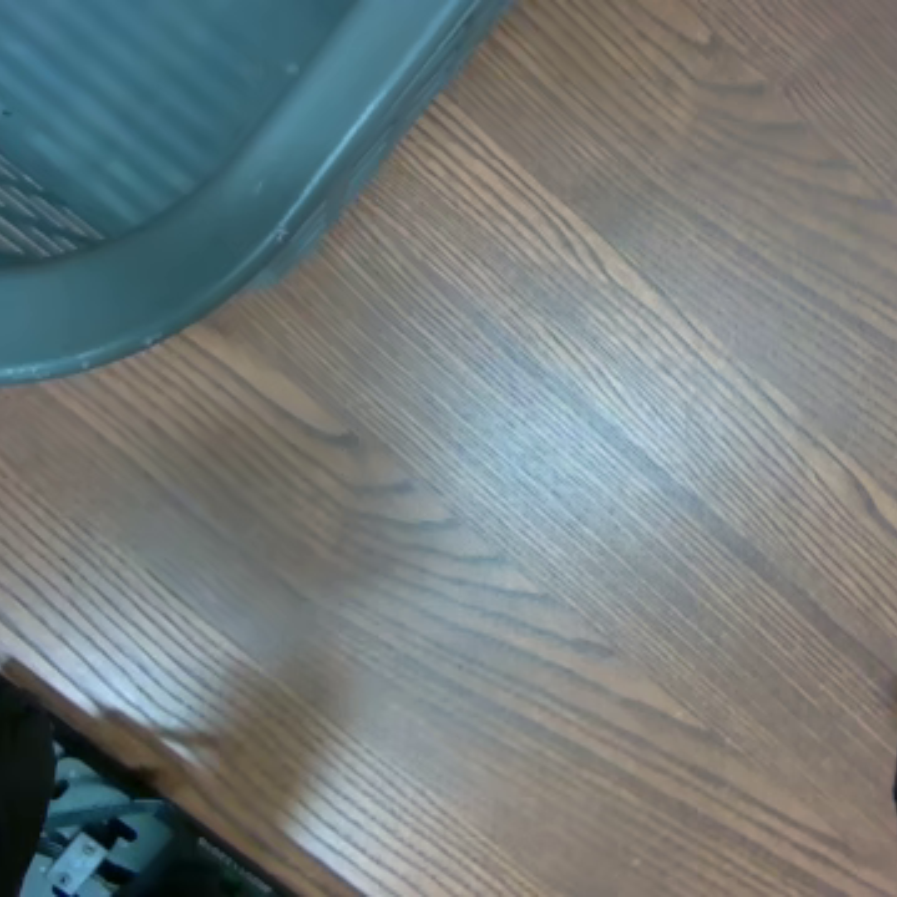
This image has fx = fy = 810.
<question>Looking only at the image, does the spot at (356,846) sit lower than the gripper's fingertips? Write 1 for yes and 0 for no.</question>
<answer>1</answer>
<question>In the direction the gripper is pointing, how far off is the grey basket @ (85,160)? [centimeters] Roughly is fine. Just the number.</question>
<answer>34</answer>
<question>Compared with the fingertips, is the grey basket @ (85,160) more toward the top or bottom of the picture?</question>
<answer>top</answer>
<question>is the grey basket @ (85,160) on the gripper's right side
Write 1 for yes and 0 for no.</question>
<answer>0</answer>
